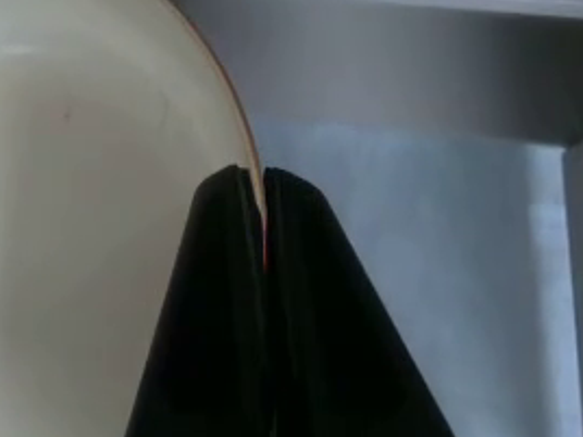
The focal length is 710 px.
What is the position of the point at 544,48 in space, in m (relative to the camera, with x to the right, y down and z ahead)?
(0.194, -0.131, 0.574)

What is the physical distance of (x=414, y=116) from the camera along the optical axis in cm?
58.4

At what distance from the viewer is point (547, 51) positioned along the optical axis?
57.3 cm

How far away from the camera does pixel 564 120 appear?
0.569 metres

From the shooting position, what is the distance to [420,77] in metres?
0.583

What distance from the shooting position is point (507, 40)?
22.83 inches

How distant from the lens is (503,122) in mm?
576

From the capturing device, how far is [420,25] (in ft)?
1.957

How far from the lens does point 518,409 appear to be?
2.472 ft

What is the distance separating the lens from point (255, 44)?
60.9cm
